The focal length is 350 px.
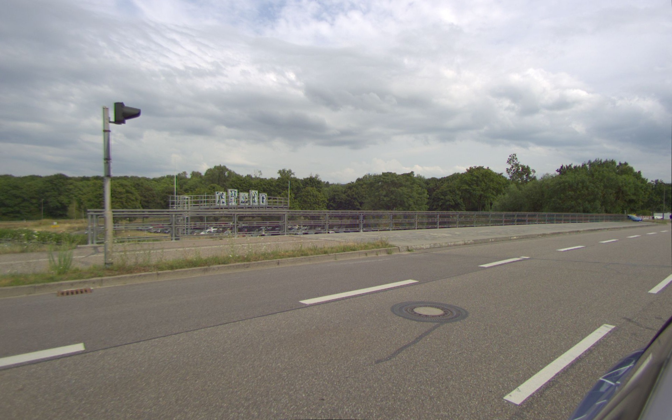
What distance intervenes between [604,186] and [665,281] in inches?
2028

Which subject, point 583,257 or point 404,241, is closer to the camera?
point 583,257

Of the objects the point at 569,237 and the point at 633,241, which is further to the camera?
the point at 569,237

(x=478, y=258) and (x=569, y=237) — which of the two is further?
(x=569, y=237)

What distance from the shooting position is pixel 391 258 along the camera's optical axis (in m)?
10.7

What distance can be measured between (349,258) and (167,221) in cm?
635

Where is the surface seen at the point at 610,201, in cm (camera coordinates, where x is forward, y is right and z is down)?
(4996, 4009, -70)

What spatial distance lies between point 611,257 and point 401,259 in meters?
6.64

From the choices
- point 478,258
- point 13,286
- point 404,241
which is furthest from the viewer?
point 404,241

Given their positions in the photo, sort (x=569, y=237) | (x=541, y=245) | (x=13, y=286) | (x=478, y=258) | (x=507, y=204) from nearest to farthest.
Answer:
1. (x=13, y=286)
2. (x=478, y=258)
3. (x=541, y=245)
4. (x=569, y=237)
5. (x=507, y=204)

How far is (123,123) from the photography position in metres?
7.55

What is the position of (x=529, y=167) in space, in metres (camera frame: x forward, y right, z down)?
(72.12, 41.12, -7.78)

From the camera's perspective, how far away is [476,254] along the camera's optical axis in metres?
11.5

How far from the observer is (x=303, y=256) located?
9924 millimetres

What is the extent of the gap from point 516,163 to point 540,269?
72941 millimetres

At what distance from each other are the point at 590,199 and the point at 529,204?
14318 mm

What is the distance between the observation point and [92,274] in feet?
22.7

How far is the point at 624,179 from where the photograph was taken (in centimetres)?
4983

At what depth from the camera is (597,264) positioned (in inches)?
381

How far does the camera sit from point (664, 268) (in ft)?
29.0

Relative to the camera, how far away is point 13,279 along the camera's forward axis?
632 centimetres

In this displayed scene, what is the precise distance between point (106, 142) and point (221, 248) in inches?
170

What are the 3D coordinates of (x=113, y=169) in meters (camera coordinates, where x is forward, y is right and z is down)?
(7.58, -4.76, -0.77)
